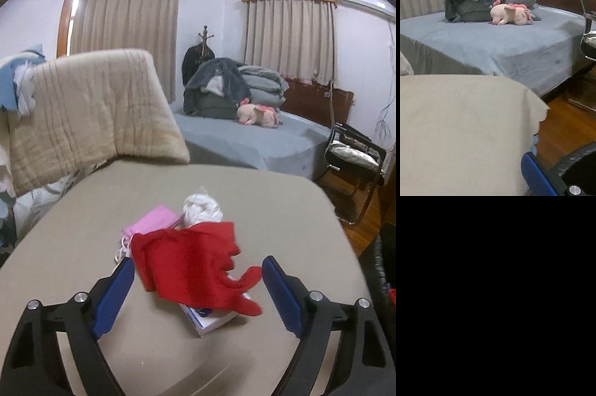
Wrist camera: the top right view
The scene depth at the grey bed at pixel (507, 44) is 75.4 cm.
The scene depth at the spot at pixel (500, 193) is 19.2 cm.
The scene depth at the spot at pixel (517, 164) is 23.3 cm.
